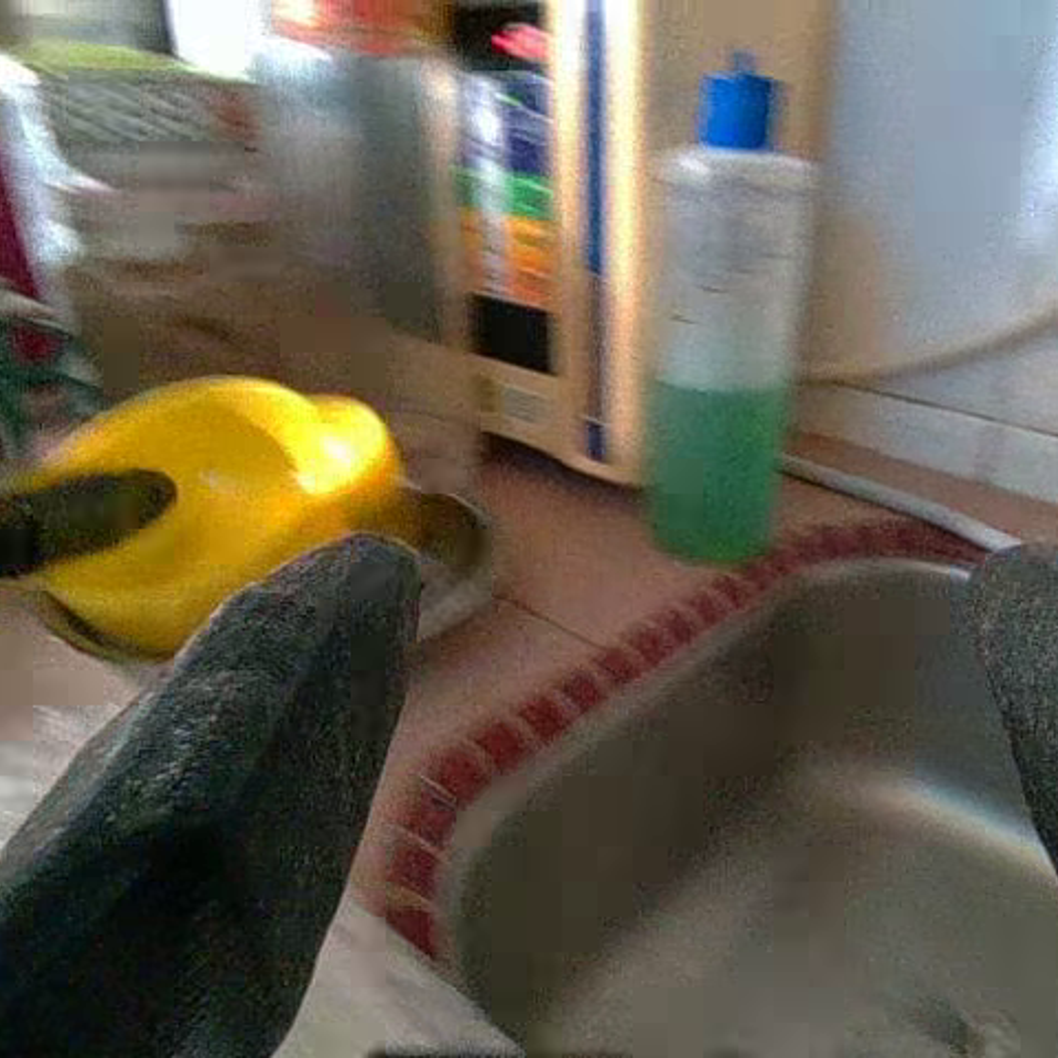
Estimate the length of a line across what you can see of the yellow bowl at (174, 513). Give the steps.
True size ≈ 12.0 cm
Edges: (40, 579), (375, 417)
Apparent size = √((375 − 40)² + (579 − 417)²) = 372 px
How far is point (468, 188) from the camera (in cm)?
41.9
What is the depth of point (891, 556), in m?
0.429
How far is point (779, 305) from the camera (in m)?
0.352
